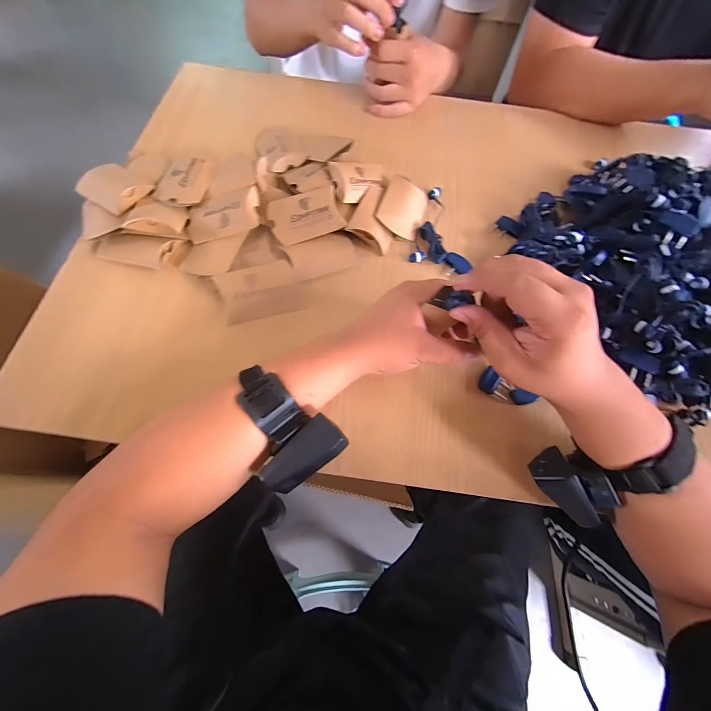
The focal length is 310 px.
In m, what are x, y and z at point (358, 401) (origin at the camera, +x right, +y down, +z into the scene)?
(0.003, 0.047, 0.318)

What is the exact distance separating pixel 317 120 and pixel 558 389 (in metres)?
0.518

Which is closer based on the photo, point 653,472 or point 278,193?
point 653,472

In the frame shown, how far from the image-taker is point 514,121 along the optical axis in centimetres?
49.2

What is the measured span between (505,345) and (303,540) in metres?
0.946

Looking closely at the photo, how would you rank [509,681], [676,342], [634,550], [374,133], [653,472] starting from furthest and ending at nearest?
[374,133], [509,681], [676,342], [634,550], [653,472]

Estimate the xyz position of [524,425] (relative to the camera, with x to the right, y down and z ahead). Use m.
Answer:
(0.171, 0.071, 0.316)

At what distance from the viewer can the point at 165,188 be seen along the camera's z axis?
1.241 feet

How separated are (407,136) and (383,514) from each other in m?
0.960

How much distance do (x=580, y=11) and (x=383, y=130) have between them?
352 mm

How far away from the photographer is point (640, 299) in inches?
12.23

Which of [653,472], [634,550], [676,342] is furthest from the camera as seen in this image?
[676,342]

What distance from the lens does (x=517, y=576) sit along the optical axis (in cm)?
44.5

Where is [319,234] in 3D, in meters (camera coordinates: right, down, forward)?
(-0.044, -0.145, 0.377)

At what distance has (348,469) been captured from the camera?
0.969 ft

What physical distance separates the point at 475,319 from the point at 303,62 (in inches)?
33.78

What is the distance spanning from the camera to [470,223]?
415mm

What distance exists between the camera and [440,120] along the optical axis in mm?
486

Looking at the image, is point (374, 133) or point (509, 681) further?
point (374, 133)

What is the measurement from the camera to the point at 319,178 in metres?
0.395

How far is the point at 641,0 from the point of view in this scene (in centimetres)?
49.0

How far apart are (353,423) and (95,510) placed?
8.08 inches

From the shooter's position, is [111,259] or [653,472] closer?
[653,472]
